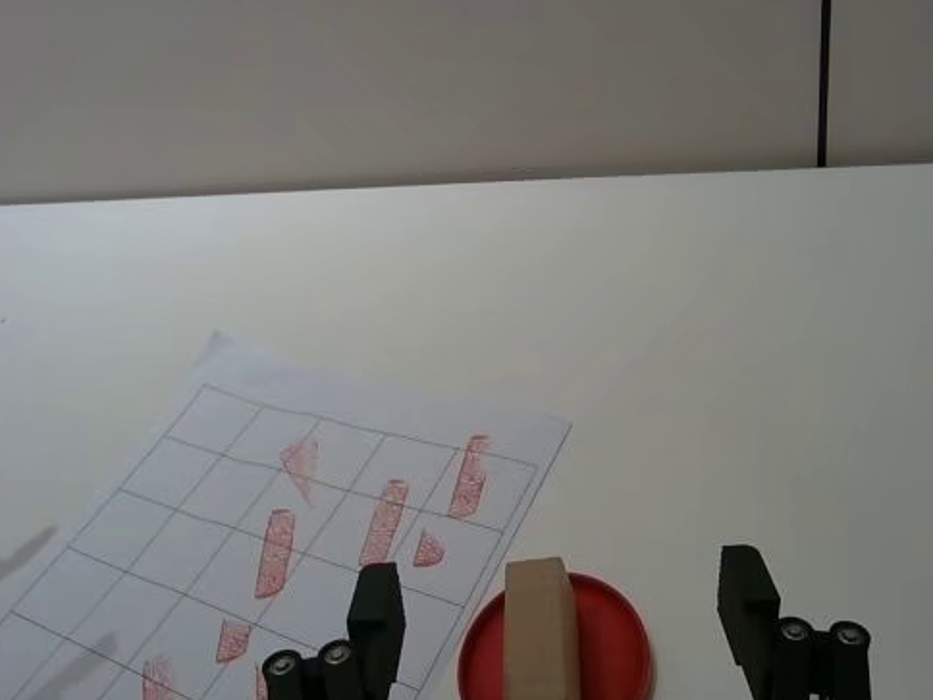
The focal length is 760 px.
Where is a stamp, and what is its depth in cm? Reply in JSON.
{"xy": [540, 648], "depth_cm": 21.5}
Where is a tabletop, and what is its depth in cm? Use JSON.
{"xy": [851, 365], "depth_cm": 30.2}
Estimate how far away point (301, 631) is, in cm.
28.4
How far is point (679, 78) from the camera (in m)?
0.375
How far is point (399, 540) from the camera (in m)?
0.301
